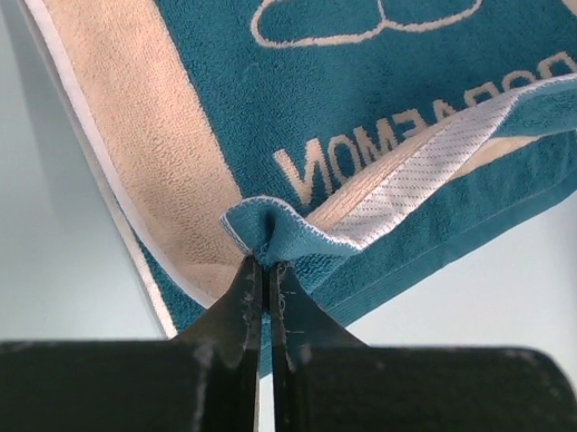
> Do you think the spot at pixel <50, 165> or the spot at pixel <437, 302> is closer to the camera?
the spot at pixel <50, 165>
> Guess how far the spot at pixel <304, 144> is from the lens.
approximately 24 centimetres
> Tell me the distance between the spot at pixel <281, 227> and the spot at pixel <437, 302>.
approximately 21 centimetres
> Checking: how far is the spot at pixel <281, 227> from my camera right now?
approximately 13 centimetres
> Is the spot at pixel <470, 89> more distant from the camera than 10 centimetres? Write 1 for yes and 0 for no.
1
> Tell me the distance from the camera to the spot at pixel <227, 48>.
approximately 22 centimetres
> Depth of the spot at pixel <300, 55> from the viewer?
approximately 24 centimetres
